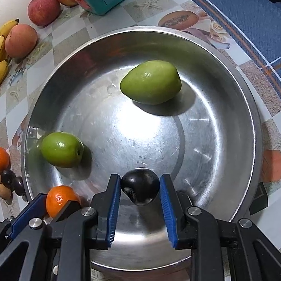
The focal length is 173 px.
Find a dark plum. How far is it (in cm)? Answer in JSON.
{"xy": [140, 190], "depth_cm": 11.6}
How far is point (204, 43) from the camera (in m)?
0.128
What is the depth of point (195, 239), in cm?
6.3
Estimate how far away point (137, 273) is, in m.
0.105
